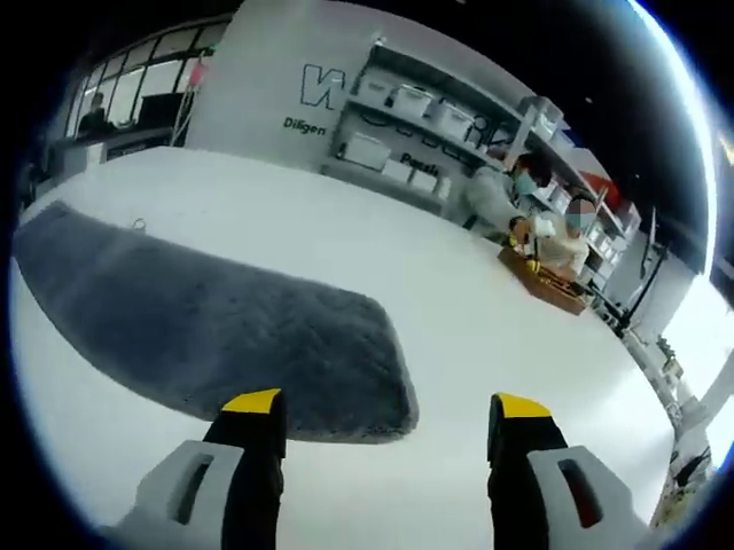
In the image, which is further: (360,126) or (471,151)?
(360,126)

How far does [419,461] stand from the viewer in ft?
0.47

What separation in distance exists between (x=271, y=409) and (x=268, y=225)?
0.34 m

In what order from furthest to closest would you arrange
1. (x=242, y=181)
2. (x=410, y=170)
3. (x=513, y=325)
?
(x=410, y=170) → (x=242, y=181) → (x=513, y=325)

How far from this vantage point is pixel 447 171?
2.38 metres

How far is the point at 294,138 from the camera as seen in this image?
2.05 metres

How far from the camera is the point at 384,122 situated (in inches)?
80.90

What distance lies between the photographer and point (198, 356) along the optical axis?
0.13 meters

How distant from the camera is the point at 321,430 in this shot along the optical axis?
0.13 m

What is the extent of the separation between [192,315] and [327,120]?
2.52 meters

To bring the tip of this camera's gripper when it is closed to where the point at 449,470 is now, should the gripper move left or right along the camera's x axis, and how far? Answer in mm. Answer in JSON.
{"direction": "right", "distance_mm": 44}

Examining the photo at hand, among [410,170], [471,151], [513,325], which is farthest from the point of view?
[410,170]

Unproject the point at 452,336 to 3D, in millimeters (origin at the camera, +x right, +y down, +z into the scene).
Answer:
(95, 65, 297)

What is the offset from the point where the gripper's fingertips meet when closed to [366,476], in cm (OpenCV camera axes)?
(-1.9, 7.2, -0.2)

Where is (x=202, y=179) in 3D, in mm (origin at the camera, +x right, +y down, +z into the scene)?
(-419, -254, 427)

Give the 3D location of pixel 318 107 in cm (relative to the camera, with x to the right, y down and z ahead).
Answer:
(-59.9, -179.0, 190.3)

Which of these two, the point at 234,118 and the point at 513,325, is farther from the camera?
the point at 234,118

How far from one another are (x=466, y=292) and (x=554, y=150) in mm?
2523

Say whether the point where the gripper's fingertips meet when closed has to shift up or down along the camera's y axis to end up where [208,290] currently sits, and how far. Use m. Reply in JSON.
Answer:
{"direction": "up", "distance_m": 0.051}

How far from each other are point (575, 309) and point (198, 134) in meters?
3.31

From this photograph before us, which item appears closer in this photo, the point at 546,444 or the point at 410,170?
the point at 546,444

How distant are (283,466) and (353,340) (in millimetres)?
126

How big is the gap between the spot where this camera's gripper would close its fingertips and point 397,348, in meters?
0.10

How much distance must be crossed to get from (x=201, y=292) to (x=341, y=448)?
0.580 ft

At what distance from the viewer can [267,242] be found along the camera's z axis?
31.5 centimetres

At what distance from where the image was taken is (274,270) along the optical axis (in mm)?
254

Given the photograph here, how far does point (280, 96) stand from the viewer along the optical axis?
1.76 m
